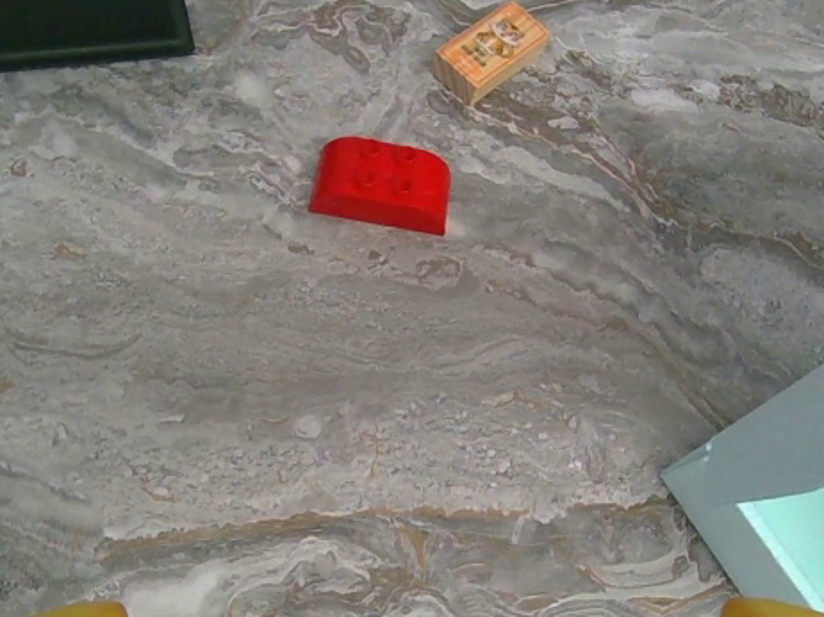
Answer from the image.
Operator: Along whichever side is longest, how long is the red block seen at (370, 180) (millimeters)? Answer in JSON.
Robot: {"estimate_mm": 60}
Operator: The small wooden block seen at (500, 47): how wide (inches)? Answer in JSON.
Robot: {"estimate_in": 1.3}
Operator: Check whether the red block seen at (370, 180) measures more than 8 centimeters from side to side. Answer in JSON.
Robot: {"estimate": false}
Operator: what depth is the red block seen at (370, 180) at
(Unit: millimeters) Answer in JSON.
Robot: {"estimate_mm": 309}
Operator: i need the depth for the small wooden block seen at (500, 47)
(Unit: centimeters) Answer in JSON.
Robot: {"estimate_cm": 35.5}
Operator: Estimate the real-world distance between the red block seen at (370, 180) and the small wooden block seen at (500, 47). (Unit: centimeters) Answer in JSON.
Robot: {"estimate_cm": 11.3}
